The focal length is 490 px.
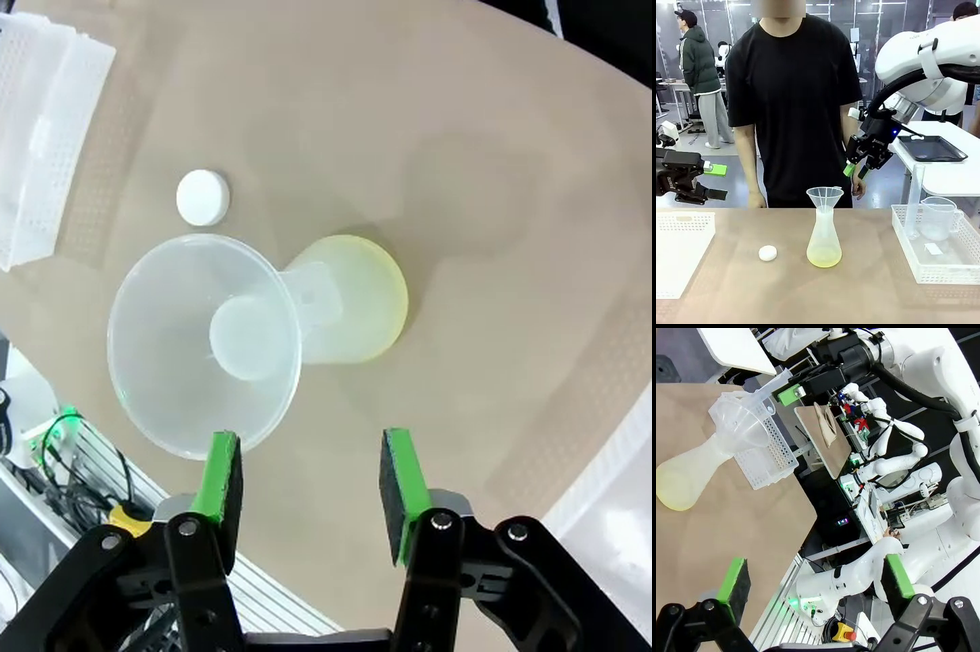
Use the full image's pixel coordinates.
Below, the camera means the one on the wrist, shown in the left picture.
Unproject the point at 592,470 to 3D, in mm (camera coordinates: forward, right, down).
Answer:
(335, 210, 111)

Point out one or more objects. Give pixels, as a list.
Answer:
- funnel [206,341]

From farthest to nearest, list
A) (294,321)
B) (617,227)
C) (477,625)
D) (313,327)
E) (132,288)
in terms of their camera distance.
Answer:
(477,625)
(617,227)
(313,327)
(132,288)
(294,321)

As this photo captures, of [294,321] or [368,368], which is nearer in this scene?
[294,321]

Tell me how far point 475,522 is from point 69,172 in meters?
0.57

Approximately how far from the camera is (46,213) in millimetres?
504

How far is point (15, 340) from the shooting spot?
61.8 cm

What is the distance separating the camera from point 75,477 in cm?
80.2

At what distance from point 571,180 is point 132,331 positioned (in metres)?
0.32

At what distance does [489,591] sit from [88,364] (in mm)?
563

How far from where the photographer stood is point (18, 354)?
2.670 ft

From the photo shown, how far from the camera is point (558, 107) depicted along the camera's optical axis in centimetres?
32.1

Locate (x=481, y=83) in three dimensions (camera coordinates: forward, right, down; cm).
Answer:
(34.0, 12.3, -18.8)

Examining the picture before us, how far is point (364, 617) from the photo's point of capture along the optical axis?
1.523ft

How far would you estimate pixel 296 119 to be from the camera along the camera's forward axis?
401mm

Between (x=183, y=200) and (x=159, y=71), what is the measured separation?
15.1 cm

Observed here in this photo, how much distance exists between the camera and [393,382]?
410 mm

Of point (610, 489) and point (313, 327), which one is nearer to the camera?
point (313, 327)
